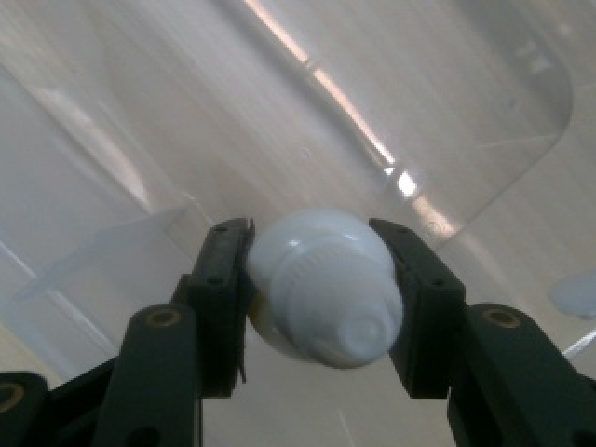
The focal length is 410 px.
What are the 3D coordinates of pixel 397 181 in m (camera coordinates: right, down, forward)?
(0.044, -0.019, 0.184)

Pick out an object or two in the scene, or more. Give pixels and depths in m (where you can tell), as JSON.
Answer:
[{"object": "white light bulb", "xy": [323, 284], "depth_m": 0.074}, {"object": "clear box", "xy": [108, 120]}]

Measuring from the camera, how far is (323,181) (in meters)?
0.18

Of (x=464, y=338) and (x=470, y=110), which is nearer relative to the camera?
(x=464, y=338)

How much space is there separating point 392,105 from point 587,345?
0.485 feet

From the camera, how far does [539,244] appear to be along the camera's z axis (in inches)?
7.59

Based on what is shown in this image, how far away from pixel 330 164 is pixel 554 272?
0.379 feet

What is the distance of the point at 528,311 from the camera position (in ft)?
0.65

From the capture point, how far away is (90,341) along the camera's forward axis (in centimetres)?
18.6

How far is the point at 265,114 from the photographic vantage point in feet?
0.58

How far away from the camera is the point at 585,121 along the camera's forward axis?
18.6 centimetres

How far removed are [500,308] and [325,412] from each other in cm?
14.6

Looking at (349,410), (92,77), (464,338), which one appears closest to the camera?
(464,338)

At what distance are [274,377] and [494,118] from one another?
0.508ft

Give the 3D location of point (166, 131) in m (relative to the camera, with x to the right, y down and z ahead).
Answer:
(-0.058, -0.041, 0.175)

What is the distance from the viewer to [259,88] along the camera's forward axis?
0.17 m

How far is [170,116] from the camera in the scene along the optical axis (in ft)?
0.57

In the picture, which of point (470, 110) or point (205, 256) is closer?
point (205, 256)
